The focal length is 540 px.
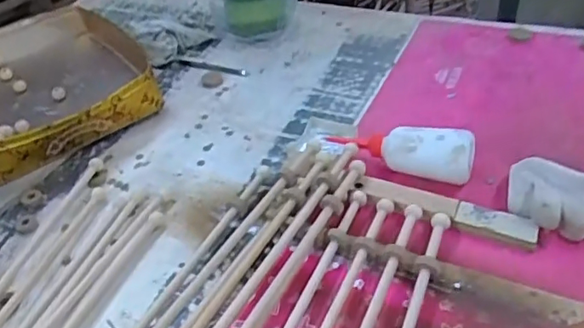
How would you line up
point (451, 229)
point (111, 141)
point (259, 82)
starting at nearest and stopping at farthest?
point (451, 229)
point (111, 141)
point (259, 82)

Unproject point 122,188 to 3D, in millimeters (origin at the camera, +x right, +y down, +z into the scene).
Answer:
(-219, 31, 699)

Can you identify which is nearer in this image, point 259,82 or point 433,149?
point 433,149

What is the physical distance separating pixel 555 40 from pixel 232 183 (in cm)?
53.8

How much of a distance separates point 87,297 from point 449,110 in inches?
19.55

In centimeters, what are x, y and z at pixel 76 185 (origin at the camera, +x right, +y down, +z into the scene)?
(-28.1, 2.8, 70.4)

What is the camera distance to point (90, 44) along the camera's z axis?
3.218 ft

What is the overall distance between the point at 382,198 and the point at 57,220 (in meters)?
0.393

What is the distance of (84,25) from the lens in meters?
0.984

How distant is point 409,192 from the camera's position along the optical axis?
614 millimetres

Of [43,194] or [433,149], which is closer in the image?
[433,149]

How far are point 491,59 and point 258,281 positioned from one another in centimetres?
50.8

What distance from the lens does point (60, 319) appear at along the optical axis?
559 mm

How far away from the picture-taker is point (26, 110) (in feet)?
2.749

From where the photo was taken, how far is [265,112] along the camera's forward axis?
0.799 metres

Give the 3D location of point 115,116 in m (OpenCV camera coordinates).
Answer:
(-0.251, -0.067, 0.763)

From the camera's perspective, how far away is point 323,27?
972mm

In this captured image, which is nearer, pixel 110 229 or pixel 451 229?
pixel 451 229

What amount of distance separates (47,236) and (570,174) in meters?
0.595

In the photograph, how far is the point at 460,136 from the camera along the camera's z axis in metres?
0.607

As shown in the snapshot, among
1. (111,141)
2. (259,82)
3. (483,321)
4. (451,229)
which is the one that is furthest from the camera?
(259,82)

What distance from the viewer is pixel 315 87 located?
2.702 feet

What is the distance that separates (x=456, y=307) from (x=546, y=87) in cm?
38.6
